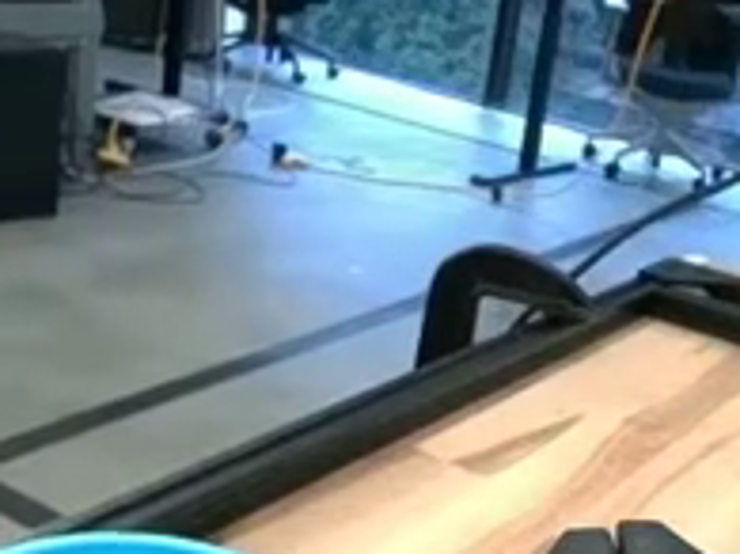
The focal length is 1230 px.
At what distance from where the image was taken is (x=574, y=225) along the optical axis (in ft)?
14.27

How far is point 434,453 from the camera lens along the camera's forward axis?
58.0cm

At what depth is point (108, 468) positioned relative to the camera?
230.7 centimetres

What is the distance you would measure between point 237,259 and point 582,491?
3067 millimetres

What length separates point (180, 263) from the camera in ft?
11.54

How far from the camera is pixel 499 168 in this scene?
5.04 meters

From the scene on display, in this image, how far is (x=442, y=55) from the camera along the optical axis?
17.603 feet

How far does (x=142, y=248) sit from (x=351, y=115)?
2.11 m

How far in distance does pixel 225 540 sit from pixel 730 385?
360 millimetres

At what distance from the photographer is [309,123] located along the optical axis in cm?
534.3

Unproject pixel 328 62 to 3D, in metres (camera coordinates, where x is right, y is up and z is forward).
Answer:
(-0.167, 0.953, 5.652)

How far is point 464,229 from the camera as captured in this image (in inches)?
166.15

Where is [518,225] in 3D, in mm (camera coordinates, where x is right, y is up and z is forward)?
(523, 172, 4256)

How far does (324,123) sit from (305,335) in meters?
2.42

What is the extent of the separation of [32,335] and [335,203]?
1.65 m

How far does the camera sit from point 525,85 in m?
5.19

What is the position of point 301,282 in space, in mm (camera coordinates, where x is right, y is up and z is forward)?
(-179, -21, 3474)

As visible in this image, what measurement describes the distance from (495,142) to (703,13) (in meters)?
1.09
